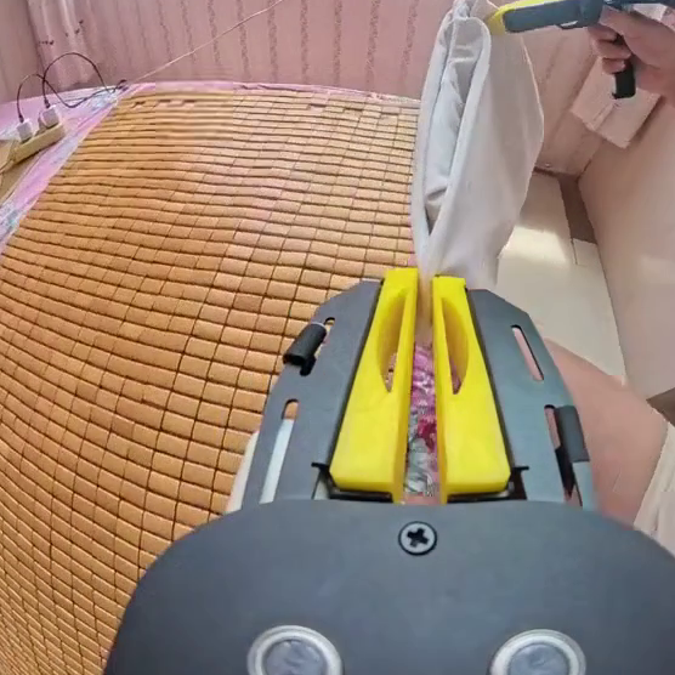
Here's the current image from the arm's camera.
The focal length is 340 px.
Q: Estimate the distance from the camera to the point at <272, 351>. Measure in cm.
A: Close to 47.8 centimetres.
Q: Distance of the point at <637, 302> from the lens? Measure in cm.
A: The camera is 92.7 centimetres from the point at <637, 302>.
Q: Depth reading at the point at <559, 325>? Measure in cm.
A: The depth is 105.6 centimetres.
